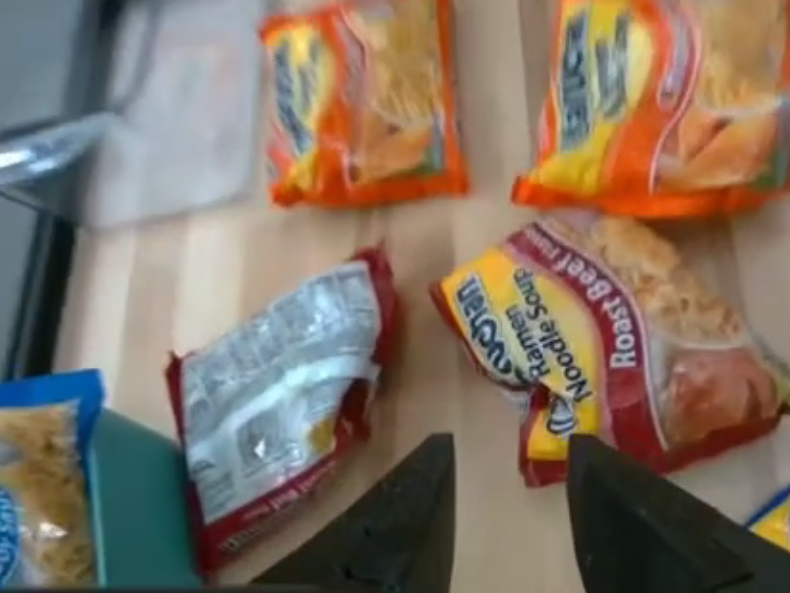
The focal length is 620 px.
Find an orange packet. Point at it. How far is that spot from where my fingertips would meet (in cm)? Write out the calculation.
Where the fingertips would meet: pixel (513, 459), depth ≈ 11.0 cm
Orange packet: pixel (363, 133), depth ≈ 33.1 cm
Ahead = object depth - fingertip depth = 33.1 - 11.0 = 22.1 cm
Right of the fingertips ≈ -6.0 cm
Down from the fingertips ≈ -13.5 cm
Total distance = sqrt(ahead^2 + right^2 + down^2) = sqrt(22.1^2 + (-6.0)^2 + (-13.5)^2) = 26.6 cm
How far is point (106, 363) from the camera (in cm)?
37.9
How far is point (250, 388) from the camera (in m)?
0.293
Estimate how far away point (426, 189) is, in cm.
33.2
